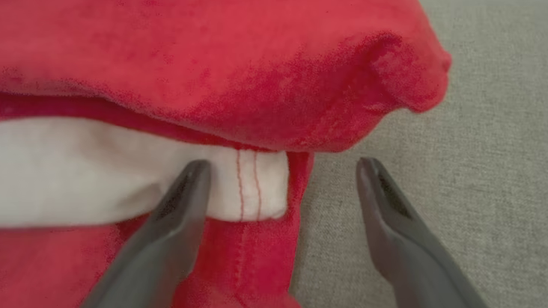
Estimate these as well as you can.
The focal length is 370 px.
In this image, the depth of the garment seen at (115,50) is roughly 0.079 meters.
In this image, the depth of the spot at (327,183) is roughly 0.154 meters.
In this image, the depth of the spot at (540,150) is roughly 0.148 meters.
In this image, the depth of the spot at (315,110) is roughly 0.091 meters.
